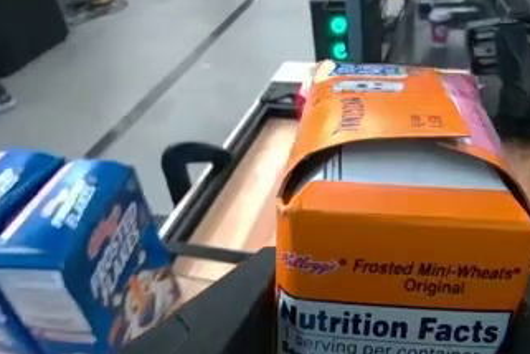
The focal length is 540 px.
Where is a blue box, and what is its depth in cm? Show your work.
Position in the image: (76, 258)
Edges: (16, 309), (151, 217)
Span in the image = √((151 − 16)² + (309 − 217)²) = 163 px
Actual span ≈ 7.8 cm
Distance from the camera = focal length × actual span ÷ span in the image = 540 × 7.8 ÷ 163 = 25.8 cm
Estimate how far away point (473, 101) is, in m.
0.103
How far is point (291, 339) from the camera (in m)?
0.082
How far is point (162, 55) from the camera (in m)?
3.238
